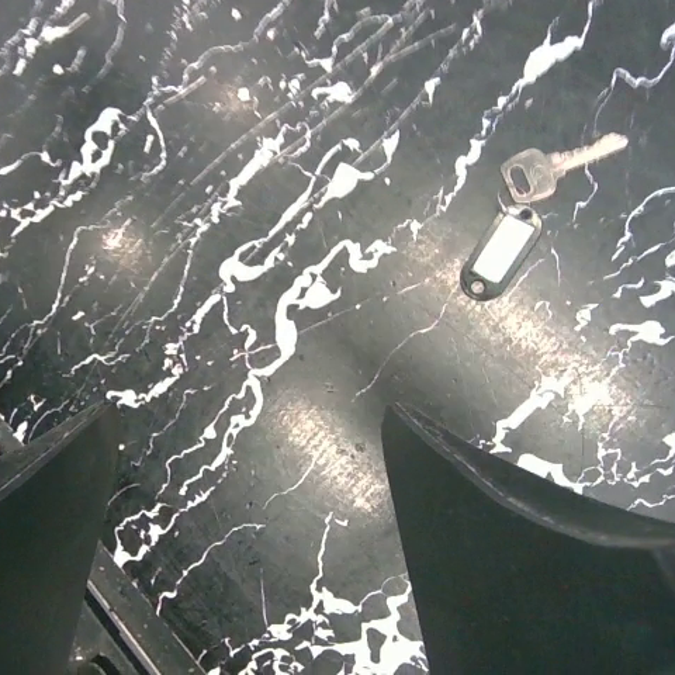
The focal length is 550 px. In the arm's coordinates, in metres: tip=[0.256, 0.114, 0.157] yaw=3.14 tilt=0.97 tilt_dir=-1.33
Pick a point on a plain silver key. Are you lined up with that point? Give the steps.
Plain silver key: at (530, 168)
Going straight down, the gripper lands at: (347, 397)
Offset right in the picture ~ 0.090 m
Offset up in the picture ~ 0.109 m
Picture right, in the arm's axes = (cos(yaw), sin(yaw)) = (cos(3.14), sin(3.14)) = (-1.000, 0.002)
Picture up, in the arm's axes = (-sin(yaw), cos(yaw)) = (-0.002, -1.000)
Move = offset right * picture right + offset up * picture up = 0.090 * (-1.000, 0.002) + 0.109 * (-0.002, -1.000) = (-0.090, -0.109) m
Goal = tip + move = (0.256, 0.114) + (-0.090, -0.109) = (0.166, 0.005) m
Length of the move = sqrt((-0.090)**2 + (-0.109)**2) = 0.141 m
Lined up (within 0.02 m)? 0.141 >= 0.02, so no
